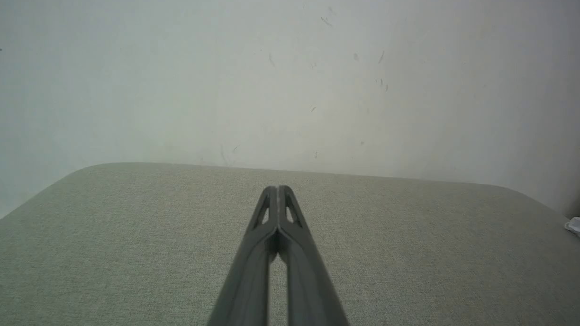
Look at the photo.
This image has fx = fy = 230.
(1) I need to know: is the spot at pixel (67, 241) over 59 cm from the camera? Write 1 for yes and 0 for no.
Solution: 0
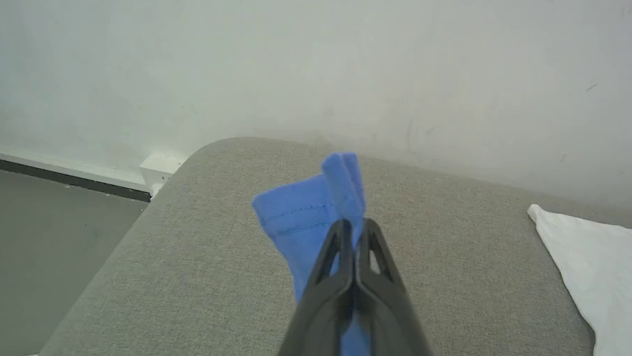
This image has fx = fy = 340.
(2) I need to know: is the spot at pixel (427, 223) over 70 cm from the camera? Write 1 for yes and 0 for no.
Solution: 0
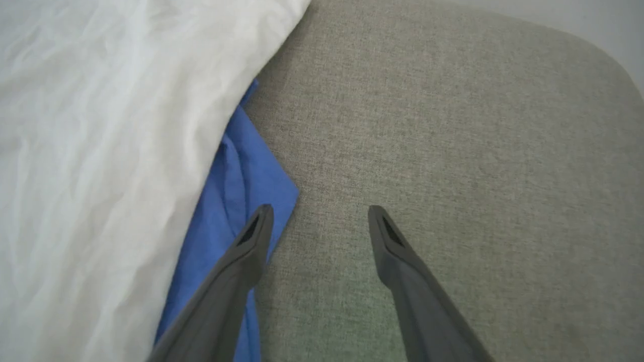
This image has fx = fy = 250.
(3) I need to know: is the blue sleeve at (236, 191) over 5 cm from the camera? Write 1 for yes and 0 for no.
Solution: 1
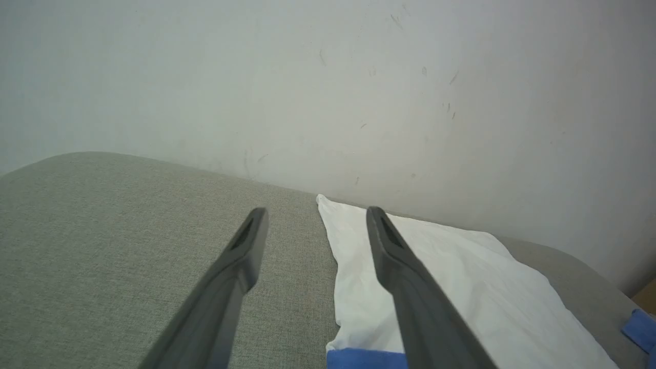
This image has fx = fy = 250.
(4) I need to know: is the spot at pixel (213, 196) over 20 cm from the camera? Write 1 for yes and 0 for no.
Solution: 1
